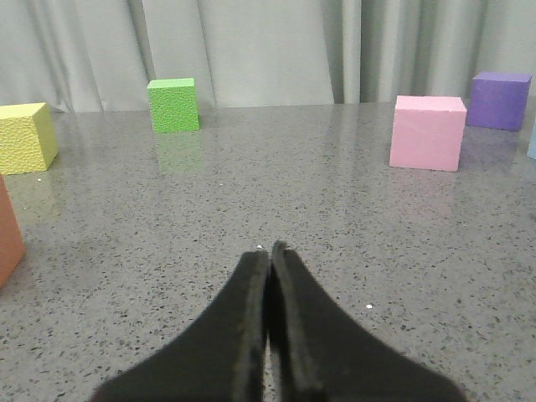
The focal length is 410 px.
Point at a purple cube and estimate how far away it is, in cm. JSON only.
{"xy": [499, 94], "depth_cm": 50.5}
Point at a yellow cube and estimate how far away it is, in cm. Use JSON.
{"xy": [28, 146], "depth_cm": 42.7}
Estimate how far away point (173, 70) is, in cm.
64.9
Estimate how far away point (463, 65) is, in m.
0.674
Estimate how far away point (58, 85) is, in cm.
68.1
